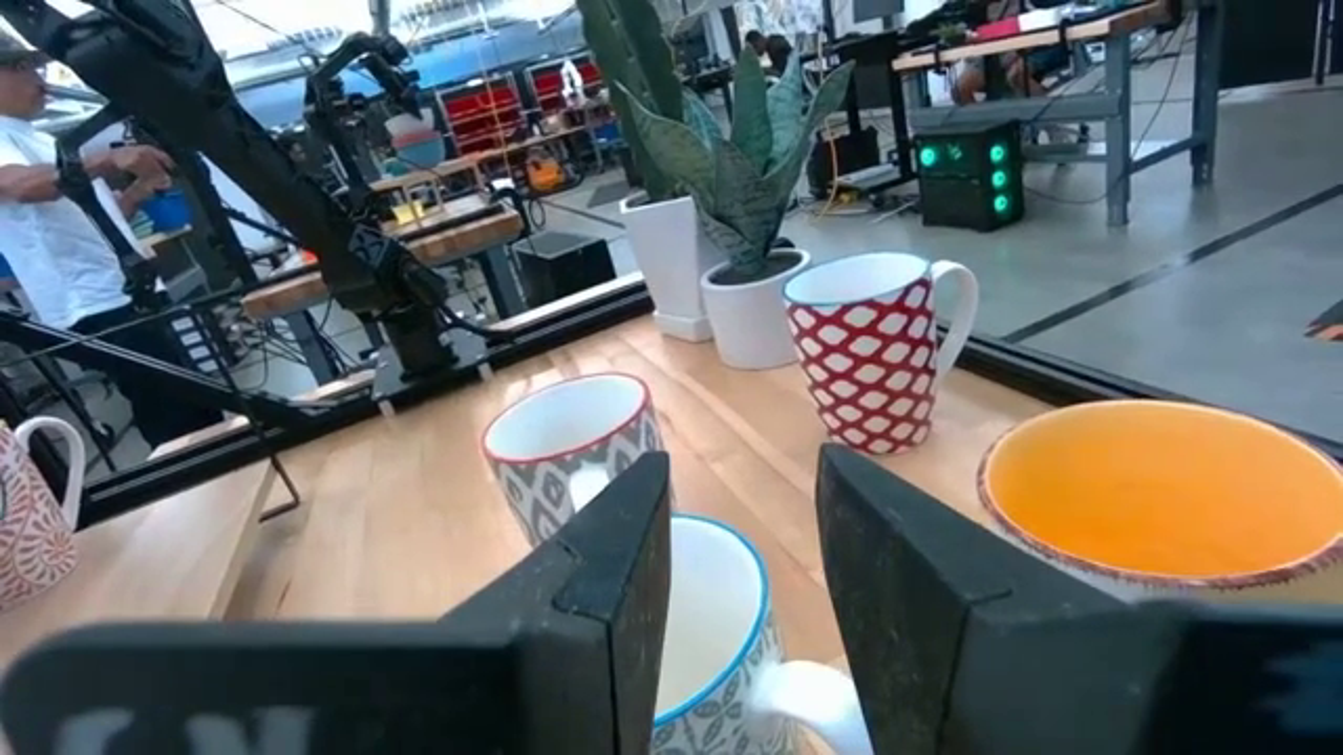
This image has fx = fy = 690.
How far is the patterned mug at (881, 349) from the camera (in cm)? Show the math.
True size ≈ 11.7 cm
Edges: (881, 254), (881, 451)
Apparent size = 451 − 254 = 197 px
Depth = focal length × true size / apparent size = 690 × 11.7 / 197 = 41.0 cm
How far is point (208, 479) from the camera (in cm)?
64.2
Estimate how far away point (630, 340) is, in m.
0.716
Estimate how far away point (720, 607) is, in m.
0.193
